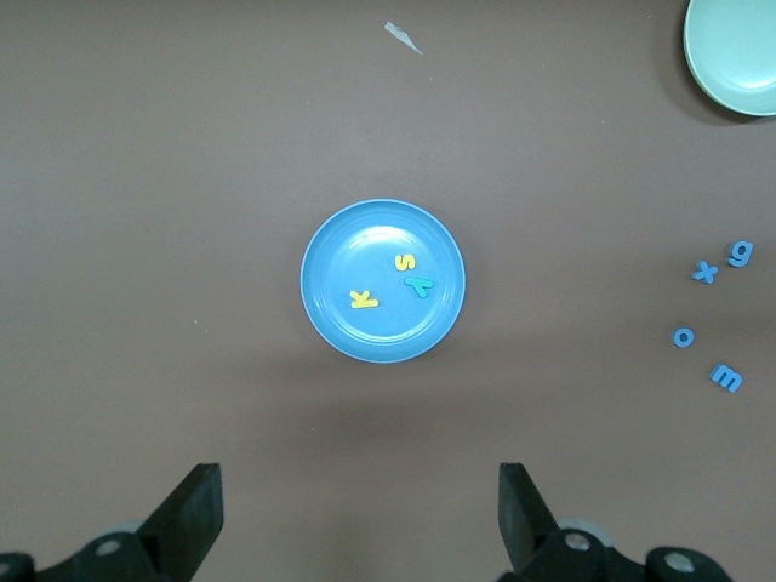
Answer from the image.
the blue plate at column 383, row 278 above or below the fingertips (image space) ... Above.
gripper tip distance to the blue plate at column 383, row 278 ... 43 centimetres.
